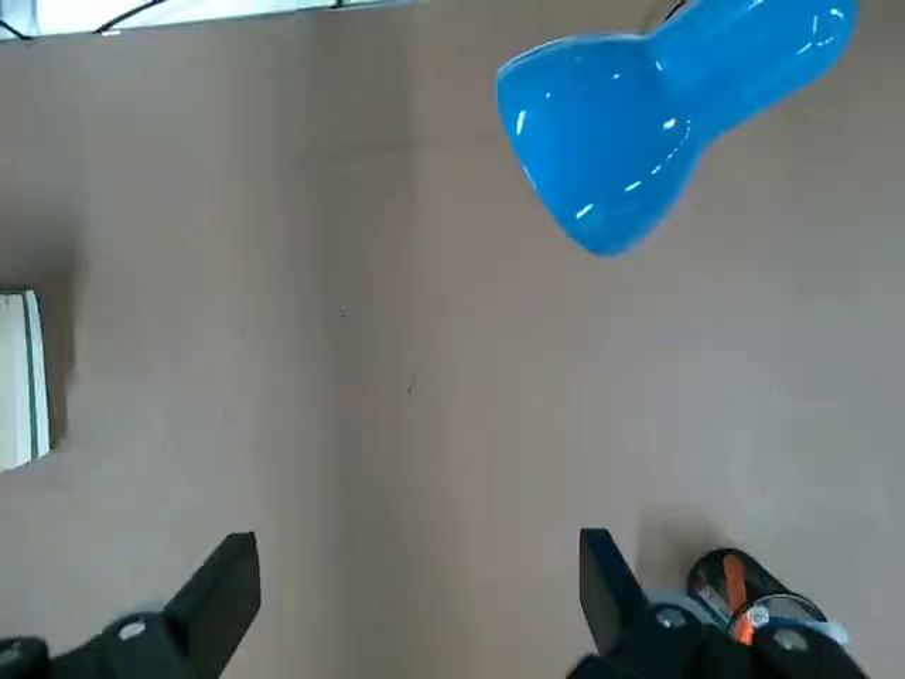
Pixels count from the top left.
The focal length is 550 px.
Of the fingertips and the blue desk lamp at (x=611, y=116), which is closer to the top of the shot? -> the blue desk lamp at (x=611, y=116)
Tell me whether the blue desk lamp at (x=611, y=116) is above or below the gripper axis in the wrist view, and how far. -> up by 5.5 inches
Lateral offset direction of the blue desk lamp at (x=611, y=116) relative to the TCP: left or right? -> right
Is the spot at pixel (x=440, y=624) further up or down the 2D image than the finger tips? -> down
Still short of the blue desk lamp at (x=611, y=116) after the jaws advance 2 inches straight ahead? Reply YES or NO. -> YES
